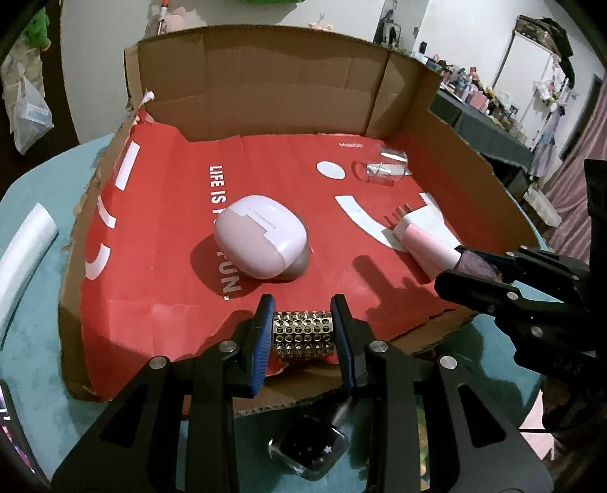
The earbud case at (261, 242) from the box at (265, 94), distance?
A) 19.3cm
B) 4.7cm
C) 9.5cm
A
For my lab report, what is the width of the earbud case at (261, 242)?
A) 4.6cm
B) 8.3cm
A
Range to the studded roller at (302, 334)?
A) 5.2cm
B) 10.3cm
B
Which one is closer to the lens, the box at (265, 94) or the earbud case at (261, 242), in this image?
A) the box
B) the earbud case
B
